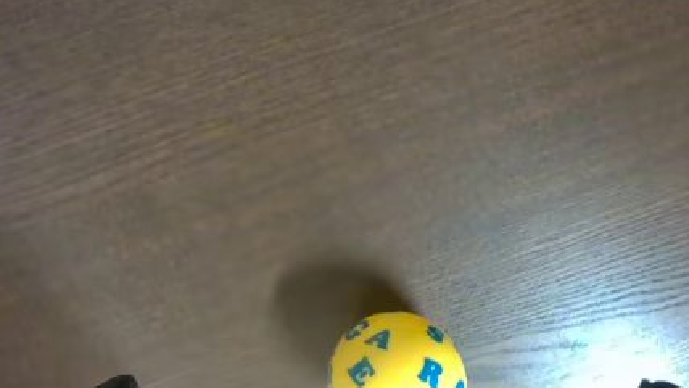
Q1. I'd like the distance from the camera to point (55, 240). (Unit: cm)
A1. about 27.7 centimeters

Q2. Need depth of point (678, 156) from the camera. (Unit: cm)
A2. about 27.2 centimeters

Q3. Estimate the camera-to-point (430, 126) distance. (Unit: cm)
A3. about 27.0 centimeters

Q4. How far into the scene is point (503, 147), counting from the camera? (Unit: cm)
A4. about 27.2 centimeters

